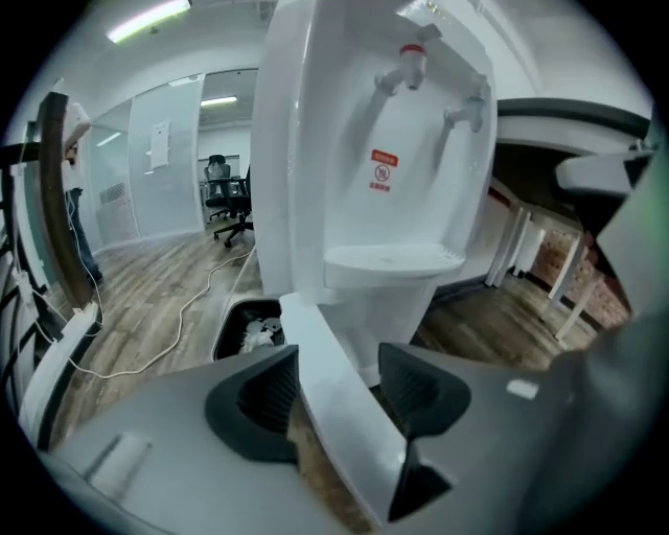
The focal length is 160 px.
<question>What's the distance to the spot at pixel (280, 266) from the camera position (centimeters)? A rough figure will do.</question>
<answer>Around 42 centimeters.</answer>
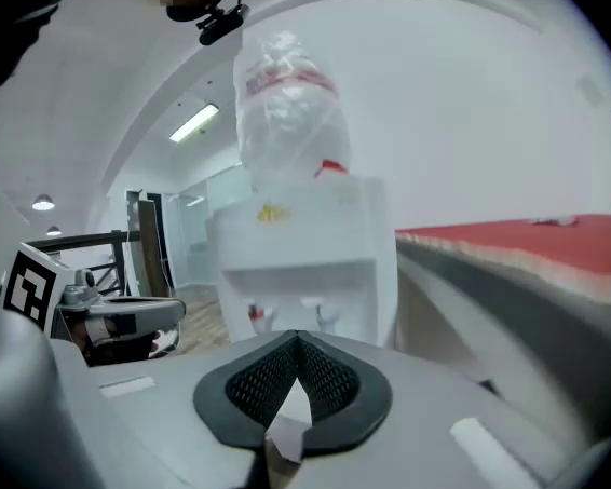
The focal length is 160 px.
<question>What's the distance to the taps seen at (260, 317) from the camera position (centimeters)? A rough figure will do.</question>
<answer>Around 23 centimeters.</answer>
